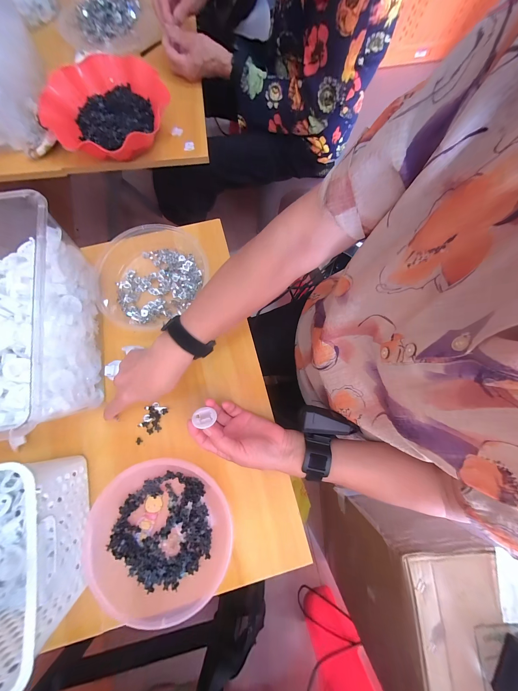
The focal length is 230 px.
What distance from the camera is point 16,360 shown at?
12.82 inches

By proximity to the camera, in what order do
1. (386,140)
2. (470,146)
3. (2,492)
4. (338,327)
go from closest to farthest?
(470,146), (386,140), (338,327), (2,492)

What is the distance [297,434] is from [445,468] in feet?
0.537

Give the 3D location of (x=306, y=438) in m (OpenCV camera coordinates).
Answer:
(0.067, 0.130, 0.325)

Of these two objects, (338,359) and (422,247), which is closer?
(422,247)

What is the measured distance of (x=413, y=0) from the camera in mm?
1085

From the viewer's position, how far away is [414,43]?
125.5 centimetres

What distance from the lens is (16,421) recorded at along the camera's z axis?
1.027 ft

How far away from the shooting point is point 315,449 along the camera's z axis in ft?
1.030

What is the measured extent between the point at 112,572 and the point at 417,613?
17.25 inches

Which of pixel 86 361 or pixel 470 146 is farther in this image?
pixel 86 361

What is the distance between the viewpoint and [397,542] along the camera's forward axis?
39.5 cm

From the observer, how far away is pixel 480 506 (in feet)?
0.764

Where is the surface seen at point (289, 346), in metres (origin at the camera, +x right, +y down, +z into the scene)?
(0.074, 0.003, 0.551)

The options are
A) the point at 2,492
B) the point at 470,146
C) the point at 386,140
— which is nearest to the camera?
the point at 470,146

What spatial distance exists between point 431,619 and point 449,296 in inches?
18.47

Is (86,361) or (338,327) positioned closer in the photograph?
(338,327)

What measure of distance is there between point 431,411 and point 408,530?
0.356m

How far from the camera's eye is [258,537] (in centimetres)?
34.3

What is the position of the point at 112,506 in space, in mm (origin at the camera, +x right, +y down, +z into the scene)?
(-211, 231, 333)

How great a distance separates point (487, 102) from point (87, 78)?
2.279 ft

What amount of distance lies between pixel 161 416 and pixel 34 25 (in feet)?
3.155

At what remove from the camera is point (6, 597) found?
0.993ft
